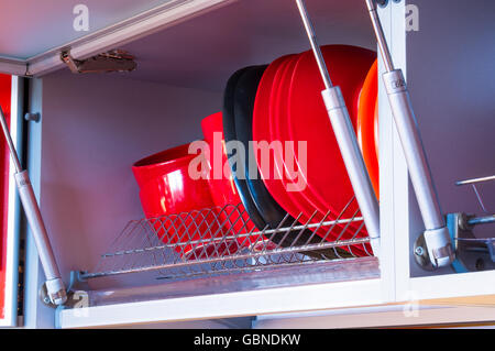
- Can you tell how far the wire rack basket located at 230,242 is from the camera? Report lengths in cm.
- 169.7 cm
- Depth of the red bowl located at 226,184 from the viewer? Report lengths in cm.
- 168.3 cm
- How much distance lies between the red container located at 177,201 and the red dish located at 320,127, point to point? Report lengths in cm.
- 32.3 cm
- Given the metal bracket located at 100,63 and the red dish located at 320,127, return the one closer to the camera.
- the red dish
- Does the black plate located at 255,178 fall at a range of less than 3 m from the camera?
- yes
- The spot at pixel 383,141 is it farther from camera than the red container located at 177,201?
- no
